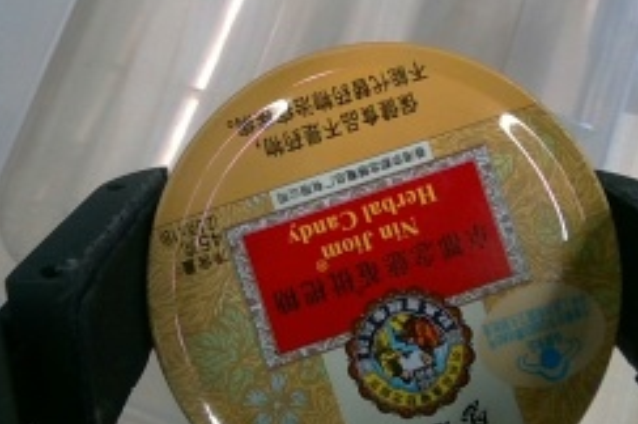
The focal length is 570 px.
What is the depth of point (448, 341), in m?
0.079
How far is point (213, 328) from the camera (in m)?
0.079
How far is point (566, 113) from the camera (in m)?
0.237
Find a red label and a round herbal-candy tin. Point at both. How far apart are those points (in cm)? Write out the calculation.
Red label: at (411, 236), depth ≈ 8.0 cm
Round herbal-candy tin: at (383, 286), depth ≈ 7.9 cm
Offset in the image plane ≈ 0.8 cm
Depth offset = 8.0 - 7.9 = 0.1 cm
Distance = sqrt(offset in the image plane^2 + depth offset^2) = sqrt(0.8^2 + 0.1^2) = 0.8 cm
